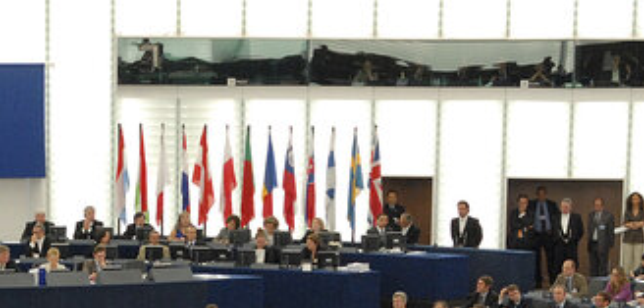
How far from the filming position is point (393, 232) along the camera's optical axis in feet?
89.6

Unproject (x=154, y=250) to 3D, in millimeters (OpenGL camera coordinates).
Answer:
(-2761, -1582, -25603)

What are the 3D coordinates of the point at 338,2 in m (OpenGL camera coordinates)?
(0.33, 3.06, -31.93)

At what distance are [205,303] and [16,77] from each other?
8.53 meters

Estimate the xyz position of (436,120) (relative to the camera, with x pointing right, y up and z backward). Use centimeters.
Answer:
(232, 67, -3209)

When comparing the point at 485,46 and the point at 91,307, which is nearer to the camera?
the point at 91,307

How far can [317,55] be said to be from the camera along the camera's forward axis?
31950 millimetres

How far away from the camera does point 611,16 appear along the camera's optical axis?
1262 inches

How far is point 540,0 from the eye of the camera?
32.0m

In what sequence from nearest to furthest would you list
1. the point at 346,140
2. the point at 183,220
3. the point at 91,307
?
the point at 91,307
the point at 183,220
the point at 346,140

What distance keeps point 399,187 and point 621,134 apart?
4579 mm

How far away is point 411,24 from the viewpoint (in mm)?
32058

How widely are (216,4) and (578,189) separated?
8.27 m

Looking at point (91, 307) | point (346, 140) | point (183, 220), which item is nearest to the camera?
point (91, 307)

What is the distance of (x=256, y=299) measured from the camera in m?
24.0

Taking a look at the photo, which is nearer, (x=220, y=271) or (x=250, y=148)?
(x=220, y=271)

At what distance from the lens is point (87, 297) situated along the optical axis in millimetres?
22199

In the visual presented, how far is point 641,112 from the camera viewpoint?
106 ft

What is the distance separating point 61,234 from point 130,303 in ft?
17.7

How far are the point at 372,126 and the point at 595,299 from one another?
34.7ft

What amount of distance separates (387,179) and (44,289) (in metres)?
11.5

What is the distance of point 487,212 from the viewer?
32208mm
